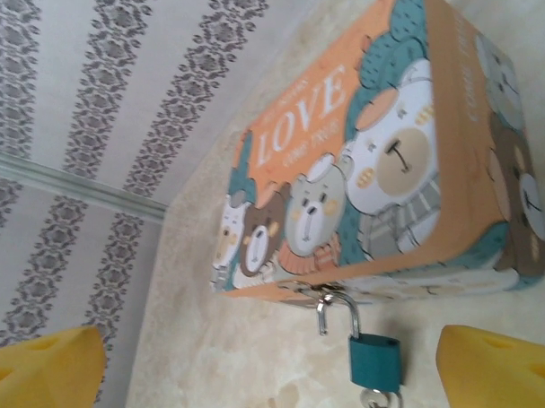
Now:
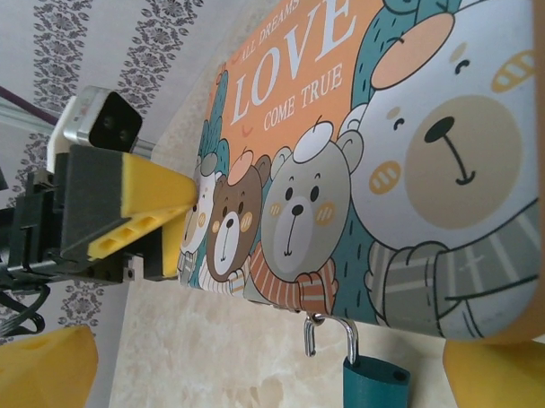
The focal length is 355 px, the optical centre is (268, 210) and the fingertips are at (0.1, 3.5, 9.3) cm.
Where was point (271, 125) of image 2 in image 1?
[289, 162]
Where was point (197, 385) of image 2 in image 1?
out of view
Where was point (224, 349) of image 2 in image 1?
[241, 372]
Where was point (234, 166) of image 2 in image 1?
[261, 194]
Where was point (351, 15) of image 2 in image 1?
[341, 90]
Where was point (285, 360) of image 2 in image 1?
[300, 366]
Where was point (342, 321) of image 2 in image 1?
[346, 305]
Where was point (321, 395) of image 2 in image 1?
[332, 386]
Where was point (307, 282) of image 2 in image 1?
[321, 252]
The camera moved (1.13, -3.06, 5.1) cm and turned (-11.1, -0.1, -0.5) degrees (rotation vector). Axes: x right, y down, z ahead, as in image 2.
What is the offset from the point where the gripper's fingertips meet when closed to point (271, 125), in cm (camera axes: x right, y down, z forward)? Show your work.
Same point in image 1: (289, 162)
Lens distortion: small
With the camera's turn undone = (289, 162) rotated by (11.1, 0.1, 0.5) degrees = (291, 89)
Parallax in y = 89 - 125 = -36 px
Pixels from centre = 89 - 210 = -121 px
Depth = (focal length · move down - pixels from centre · move ahead) / parallax = (355 · (-3.06) - (-121) · 5.1) / (-36) = (-1086.3 - (-617.1)) / (-36) = -469.2 / (-36) = 13.0 cm
Right of the camera = (x - centre x) · depth / focal length = (271 - 268) · 13.0 / 355 = 0.1 cm
Down from the camera = (y - centre y) · depth / focal length = (125 - 210) · 13.0 / 355 = -3.1 cm
From the fingertips = (right, down, depth) - fingertips = (0.1, -3.1, 13.0) - (0.1, 3.5, 9.3) = (0.0, -6.6, 3.7) cm
Between the fingers? no
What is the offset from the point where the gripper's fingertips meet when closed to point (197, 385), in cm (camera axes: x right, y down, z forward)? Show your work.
Same point in image 1: out of view, so can't triangulate
Depth ≈ 31.4 cm
Right of the camera ≈ -6.4 cm
Down from the camera ≈ 15.6 cm
From the fingertips = (right, down, depth) - fingertips = (-6.4, 15.6, 31.4) - (0.1, 3.5, 9.3) = (-6.5, 12.1, 22.1) cm
Between the fingers? no
